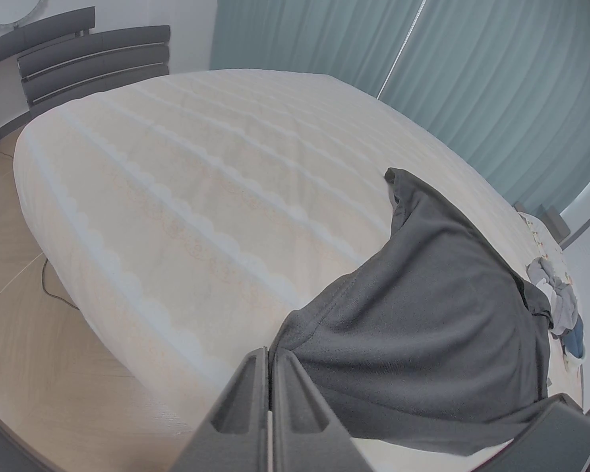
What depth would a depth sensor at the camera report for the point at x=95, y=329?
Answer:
The point at x=95, y=329 is at a depth of 4.3 inches.
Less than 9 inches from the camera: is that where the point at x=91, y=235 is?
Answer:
yes
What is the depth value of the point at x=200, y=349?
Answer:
The distance from the camera to the point at x=200, y=349 comes out to 4.3 inches.
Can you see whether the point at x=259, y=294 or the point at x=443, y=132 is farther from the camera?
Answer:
Between the point at x=259, y=294 and the point at x=443, y=132, the greater distance from the camera belongs to the point at x=443, y=132.
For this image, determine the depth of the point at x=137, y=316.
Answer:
The image puts the point at x=137, y=316 at a depth of 4.1 inches.
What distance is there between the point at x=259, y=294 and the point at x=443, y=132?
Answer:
As the crow flies, the point at x=259, y=294 to the point at x=443, y=132 is 66.9 inches.
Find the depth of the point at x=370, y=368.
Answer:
From the viewpoint of this photo, the point at x=370, y=368 is 4.7 inches away.
